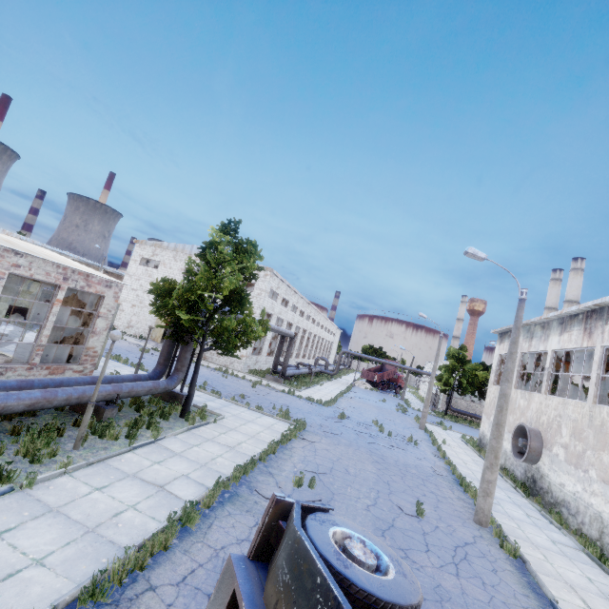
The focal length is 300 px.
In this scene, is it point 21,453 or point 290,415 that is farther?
point 290,415

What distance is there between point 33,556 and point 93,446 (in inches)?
170

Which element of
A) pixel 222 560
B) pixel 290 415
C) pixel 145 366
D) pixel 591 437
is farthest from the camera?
pixel 145 366

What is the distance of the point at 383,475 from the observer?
43.6ft

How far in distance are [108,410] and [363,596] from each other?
11.3 m

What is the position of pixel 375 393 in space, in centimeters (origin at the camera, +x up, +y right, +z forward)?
(-1394, 1111, 4772)

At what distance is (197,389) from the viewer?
19.0m

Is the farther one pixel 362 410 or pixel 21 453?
pixel 362 410

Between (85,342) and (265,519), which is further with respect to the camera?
(85,342)

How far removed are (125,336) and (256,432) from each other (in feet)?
88.5

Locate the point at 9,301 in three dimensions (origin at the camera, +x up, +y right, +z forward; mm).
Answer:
(194, -17178, 17703)

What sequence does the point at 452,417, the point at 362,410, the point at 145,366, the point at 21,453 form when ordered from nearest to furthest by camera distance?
the point at 21,453 < the point at 145,366 < the point at 362,410 < the point at 452,417

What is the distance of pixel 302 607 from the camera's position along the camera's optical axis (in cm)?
245

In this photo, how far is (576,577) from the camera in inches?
363

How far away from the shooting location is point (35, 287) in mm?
18781

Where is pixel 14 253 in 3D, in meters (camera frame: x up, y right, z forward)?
(1.68, -9.55, 10.04)

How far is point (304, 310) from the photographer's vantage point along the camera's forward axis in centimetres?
4938

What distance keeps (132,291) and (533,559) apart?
40.2 metres

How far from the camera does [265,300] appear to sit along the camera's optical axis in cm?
3312

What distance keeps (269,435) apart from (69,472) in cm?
828

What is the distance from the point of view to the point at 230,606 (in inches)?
115

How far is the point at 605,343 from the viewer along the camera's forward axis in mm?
13453

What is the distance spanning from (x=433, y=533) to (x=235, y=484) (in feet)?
20.8
